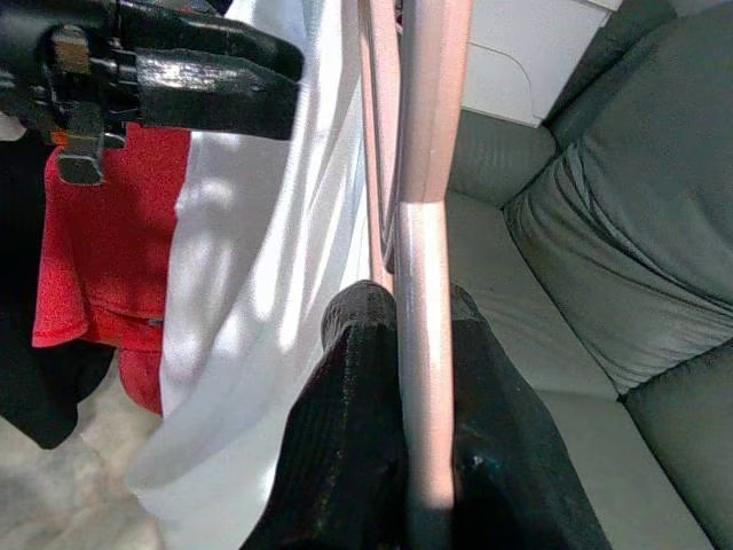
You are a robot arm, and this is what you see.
What's the distance to the pink bar seen at (423, 345) from the camera position? Reply in plain English.

It's 5.8 centimetres away.

The point at (719, 291) and the point at (534, 240): which one is nearer to the camera? Reply in plain English.

the point at (719, 291)

Quick check: how far is the point at (534, 240) from the pink bar seen at (423, 345)? Reply in plain English.

My estimate is 90.1 centimetres.

